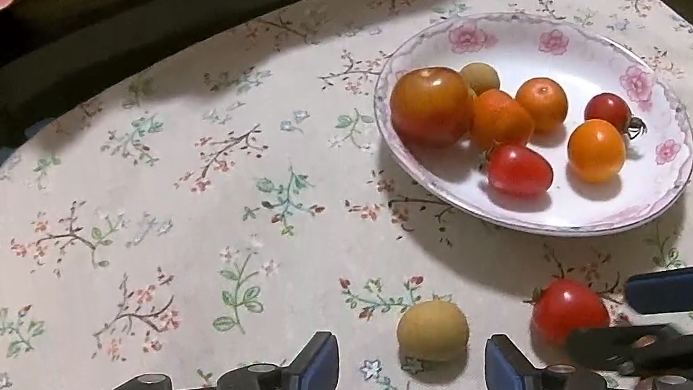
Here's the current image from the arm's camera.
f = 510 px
The big red-orange tomato sits 0.247 m from the camera.
Relative to the camera, the white plate sits at a depth of 0.276 m.
Width-wise, the tan round fruit comes in at 0.030 m.
The big red-orange tomato is approximately 0.042 m in width.
The distance from the big red-orange tomato at (432, 107) to the counter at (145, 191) is 0.174 m.
